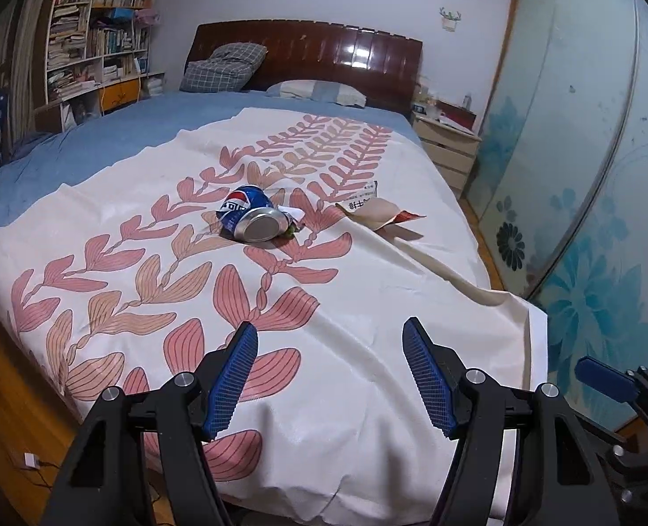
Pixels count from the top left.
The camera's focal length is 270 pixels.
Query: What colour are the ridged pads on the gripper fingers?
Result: Blue
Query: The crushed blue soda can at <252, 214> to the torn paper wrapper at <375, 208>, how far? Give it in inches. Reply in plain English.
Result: The crushed blue soda can at <252, 214> and the torn paper wrapper at <375, 208> sit about 6.1 inches from each other.
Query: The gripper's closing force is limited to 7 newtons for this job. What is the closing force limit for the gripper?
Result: 7 newtons
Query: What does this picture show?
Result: It shows a bedroom where black gripper fingers are held in front of a bed with some litter lying on its leaf-patterned cover.
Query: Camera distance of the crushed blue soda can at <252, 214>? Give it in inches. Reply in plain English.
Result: The camera is separated from the crushed blue soda can at <252, 214> by 11.8 inches.
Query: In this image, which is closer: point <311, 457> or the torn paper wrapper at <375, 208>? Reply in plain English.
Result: For point <311, 457> versus the torn paper wrapper at <375, 208>, closer to the camera is point <311, 457>.
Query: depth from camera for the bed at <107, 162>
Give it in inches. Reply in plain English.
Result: The camera sees the bed at <107, 162> at a depth of 20.5 inches.
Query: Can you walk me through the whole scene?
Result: A bed with a dark wooden headboard fills most of the view, covered by a white sheet with a leafy print, and a crushed can and torn paper lie on top. Bookshelves stand at the back left, while a nightstand and floral-patterned panels are on the right. Black gripper fingers with blue pads reach in from the bottom.
